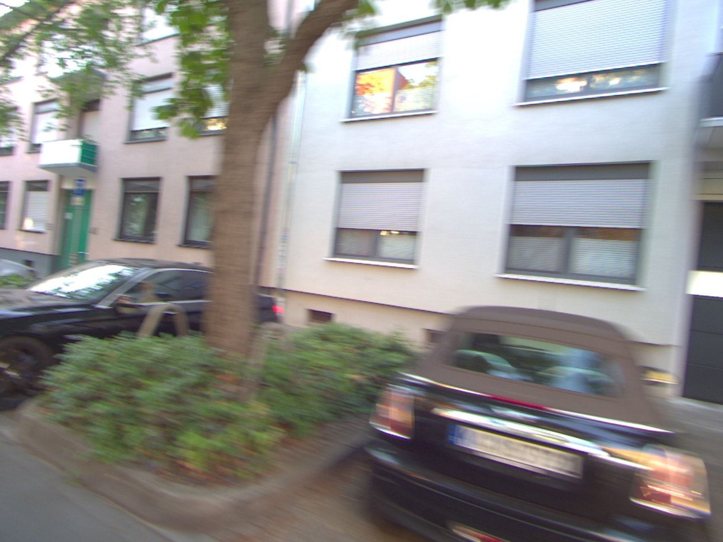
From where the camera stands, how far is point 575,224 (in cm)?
776

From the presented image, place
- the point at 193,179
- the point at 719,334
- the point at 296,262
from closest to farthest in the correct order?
the point at 719,334, the point at 296,262, the point at 193,179

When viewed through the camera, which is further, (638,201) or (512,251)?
(512,251)

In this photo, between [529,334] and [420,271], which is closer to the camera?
[529,334]

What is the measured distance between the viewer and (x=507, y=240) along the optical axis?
27.0 feet

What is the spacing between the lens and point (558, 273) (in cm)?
784

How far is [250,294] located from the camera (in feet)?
11.4

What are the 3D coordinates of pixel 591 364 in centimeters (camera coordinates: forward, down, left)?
(268, 53, -135)

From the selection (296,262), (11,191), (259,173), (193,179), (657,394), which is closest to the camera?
(657,394)

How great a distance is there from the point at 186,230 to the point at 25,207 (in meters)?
9.81

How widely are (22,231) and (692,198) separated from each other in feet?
68.4

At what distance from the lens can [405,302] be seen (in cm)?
900

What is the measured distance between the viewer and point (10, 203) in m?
17.7

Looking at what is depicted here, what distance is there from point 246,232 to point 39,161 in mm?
18095

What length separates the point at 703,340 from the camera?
7296mm

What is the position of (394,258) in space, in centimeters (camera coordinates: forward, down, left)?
(933, -24, -67)

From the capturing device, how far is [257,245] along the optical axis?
11.7 feet

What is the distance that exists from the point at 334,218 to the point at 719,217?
680cm

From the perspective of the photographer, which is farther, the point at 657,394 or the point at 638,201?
the point at 638,201

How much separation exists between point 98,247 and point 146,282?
1075 cm

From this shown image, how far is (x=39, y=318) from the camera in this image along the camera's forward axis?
4019 mm

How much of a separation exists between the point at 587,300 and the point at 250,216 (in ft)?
20.2

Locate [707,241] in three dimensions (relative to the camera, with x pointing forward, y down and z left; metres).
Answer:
(7.37, -0.44, -5.46)
